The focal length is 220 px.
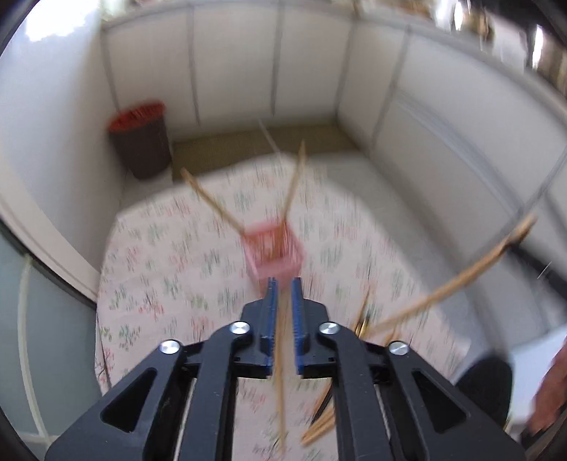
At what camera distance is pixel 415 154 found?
792 mm

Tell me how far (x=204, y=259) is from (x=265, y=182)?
22.0cm

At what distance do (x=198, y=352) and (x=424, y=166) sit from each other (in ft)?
3.192

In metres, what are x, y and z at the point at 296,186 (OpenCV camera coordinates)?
(0.029, -0.101, 0.508)

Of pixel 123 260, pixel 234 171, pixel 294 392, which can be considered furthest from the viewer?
pixel 234 171

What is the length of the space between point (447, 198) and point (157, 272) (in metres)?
0.943

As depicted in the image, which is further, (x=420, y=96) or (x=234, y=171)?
(x=420, y=96)

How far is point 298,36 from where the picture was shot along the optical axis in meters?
0.779

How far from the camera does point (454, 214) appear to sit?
678mm

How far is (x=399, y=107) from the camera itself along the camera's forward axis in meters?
0.775

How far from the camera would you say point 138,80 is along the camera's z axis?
2.253ft

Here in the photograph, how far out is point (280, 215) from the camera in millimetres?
461

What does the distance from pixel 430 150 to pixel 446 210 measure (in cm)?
24.5

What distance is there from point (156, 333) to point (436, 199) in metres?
0.985

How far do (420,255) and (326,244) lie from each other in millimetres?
545

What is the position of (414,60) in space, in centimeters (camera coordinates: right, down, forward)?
(51.4, -66.8, 58.0)

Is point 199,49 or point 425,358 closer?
point 425,358

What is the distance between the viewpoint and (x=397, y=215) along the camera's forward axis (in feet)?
2.787

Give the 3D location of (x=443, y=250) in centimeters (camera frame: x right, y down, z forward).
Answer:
(66.7, 8.4, 76.2)

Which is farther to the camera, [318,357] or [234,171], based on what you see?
[234,171]

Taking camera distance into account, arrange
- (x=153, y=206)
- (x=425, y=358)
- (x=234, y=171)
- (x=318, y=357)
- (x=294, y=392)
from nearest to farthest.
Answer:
1. (x=318, y=357)
2. (x=294, y=392)
3. (x=425, y=358)
4. (x=153, y=206)
5. (x=234, y=171)

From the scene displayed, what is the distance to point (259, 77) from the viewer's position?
924 millimetres

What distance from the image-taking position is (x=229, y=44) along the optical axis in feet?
2.384
